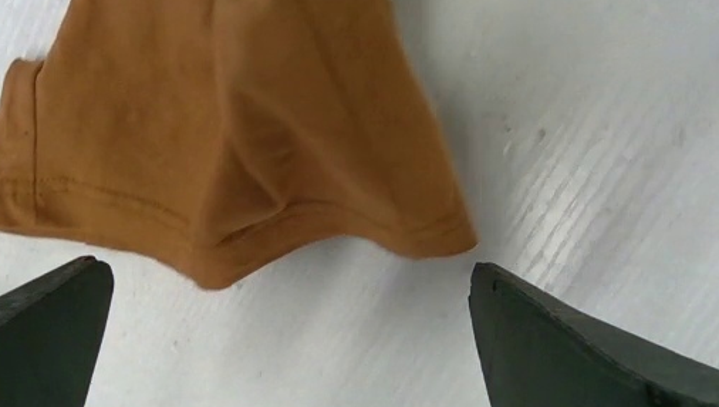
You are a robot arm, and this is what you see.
### Compute the depth of the point at (238, 195) in camera coordinates.
0.190 m

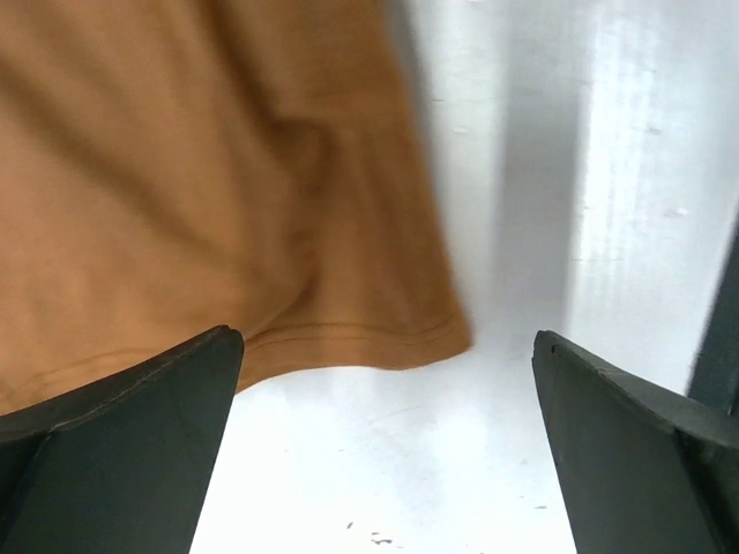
### Compute the depth of the point at (426, 384) in camera coordinates.
0.180 m

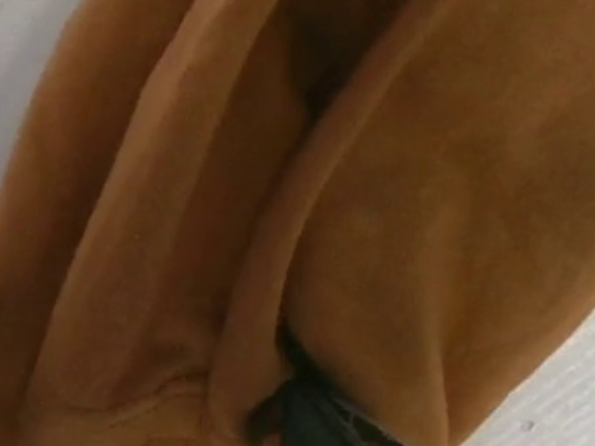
### Compute the depth of the point at (150, 289) in camera coordinates.
0.125 m

